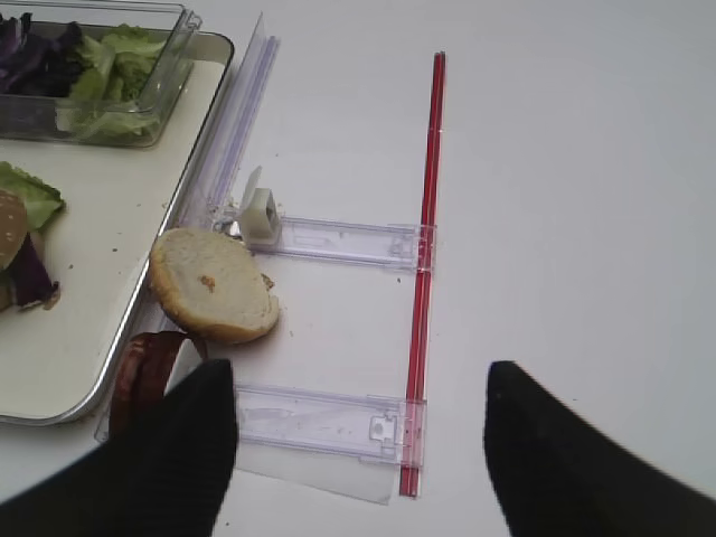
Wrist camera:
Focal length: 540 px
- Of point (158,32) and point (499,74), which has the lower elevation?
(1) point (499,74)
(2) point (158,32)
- 1
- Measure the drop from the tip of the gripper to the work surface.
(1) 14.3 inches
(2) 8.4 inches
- 2
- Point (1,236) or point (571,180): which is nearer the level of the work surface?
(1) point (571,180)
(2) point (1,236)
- 1
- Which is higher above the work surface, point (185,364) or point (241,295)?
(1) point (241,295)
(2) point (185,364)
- 2
